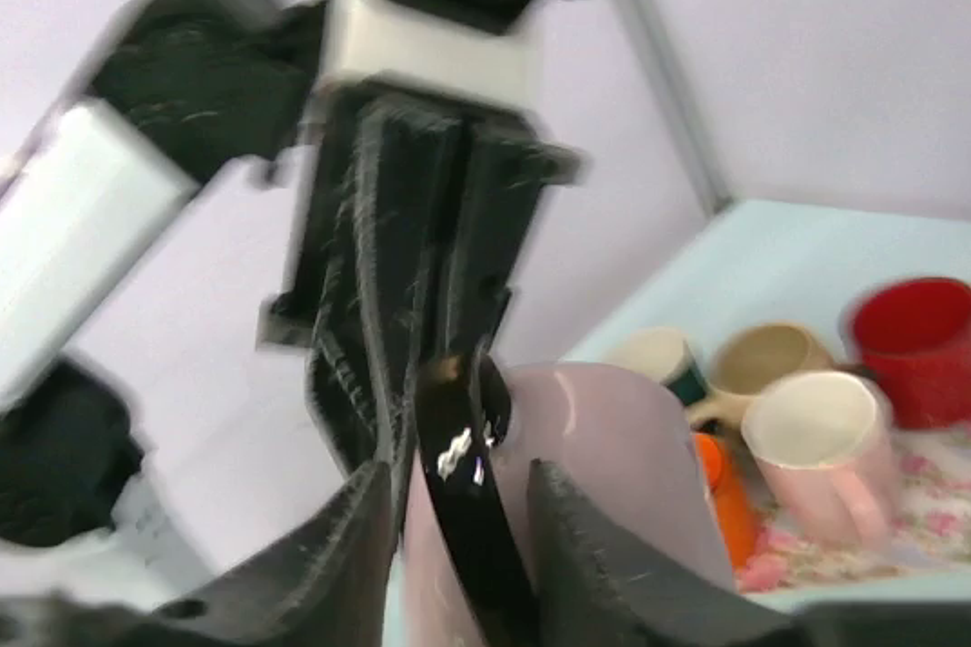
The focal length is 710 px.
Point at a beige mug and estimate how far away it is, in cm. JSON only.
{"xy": [776, 350], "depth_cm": 57.1}
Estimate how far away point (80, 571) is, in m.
0.409
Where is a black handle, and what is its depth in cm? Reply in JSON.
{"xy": [462, 392], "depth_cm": 15.5}
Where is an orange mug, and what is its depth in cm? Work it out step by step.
Position in the image: (736, 517)
Edge pixels: (709, 435), (750, 555)
Span in the image = √((750 − 709)² + (555 − 435)²) = 127 px
Actual span ≈ 9.7 cm
Depth = focal length × actual span / span in the image = 710 × 9.7 / 127 = 54.2 cm
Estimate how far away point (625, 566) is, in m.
0.088
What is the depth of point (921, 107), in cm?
63.4
